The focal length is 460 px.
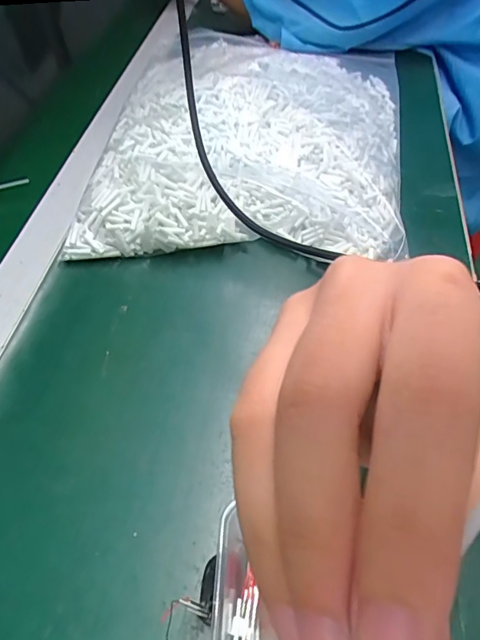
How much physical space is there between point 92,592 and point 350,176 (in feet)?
1.334

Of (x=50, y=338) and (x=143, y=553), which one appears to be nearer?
(x=143, y=553)

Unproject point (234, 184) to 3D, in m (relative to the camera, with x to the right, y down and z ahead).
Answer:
(-0.006, -0.137, 0.465)

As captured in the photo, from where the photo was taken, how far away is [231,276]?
43.4 centimetres

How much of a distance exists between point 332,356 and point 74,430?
29.9cm

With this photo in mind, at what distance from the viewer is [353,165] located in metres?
0.461

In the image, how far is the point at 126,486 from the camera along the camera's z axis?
12.46 inches

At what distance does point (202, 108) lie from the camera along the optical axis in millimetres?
512

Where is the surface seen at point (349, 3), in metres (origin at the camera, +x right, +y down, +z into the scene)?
(0.139, -0.403, 0.584)

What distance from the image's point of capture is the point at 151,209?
43.7 cm

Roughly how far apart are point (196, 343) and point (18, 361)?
5.81 inches

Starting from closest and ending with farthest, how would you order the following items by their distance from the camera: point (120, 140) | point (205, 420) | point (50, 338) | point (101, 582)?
point (101, 582) → point (205, 420) → point (50, 338) → point (120, 140)

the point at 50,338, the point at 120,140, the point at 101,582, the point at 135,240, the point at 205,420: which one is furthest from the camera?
the point at 120,140

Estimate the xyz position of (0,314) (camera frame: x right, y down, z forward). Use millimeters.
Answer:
(-210, -5, 402)

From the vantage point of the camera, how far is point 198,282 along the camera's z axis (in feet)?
1.409

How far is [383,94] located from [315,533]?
25.19 inches

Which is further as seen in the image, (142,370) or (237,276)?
(237,276)

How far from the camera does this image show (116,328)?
39.9cm

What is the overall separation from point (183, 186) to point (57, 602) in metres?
0.348

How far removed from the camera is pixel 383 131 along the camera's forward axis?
0.526 metres

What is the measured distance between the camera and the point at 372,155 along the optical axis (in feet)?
1.531

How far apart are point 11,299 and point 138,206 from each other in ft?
0.469

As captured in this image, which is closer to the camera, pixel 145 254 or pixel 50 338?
pixel 50 338
